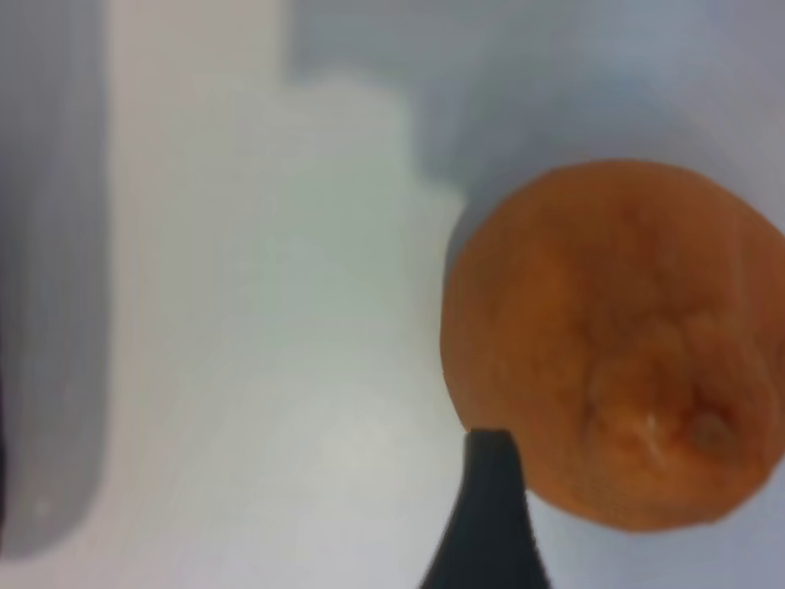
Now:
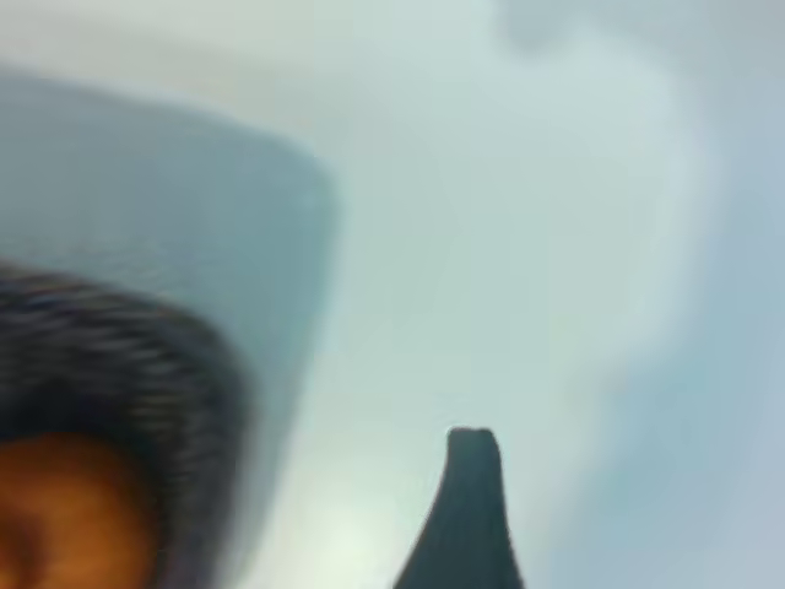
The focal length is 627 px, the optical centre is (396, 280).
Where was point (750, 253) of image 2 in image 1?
out of view
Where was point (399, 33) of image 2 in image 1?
out of view
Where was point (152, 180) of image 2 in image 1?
out of view
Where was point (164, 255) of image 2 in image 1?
out of view
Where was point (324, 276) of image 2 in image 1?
out of view
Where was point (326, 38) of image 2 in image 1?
out of view
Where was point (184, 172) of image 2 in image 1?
out of view
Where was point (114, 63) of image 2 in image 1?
out of view
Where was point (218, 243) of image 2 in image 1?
out of view
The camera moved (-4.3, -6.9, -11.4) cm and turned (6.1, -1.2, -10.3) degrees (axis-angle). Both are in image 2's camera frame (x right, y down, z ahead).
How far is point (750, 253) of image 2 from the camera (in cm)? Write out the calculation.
Same point in image 1: out of view, so can't triangulate
Estimated depth ≈ 26.4 cm
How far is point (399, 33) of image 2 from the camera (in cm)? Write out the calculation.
Same point in image 1: out of view, so can't triangulate
Estimated depth ≈ 26.3 cm
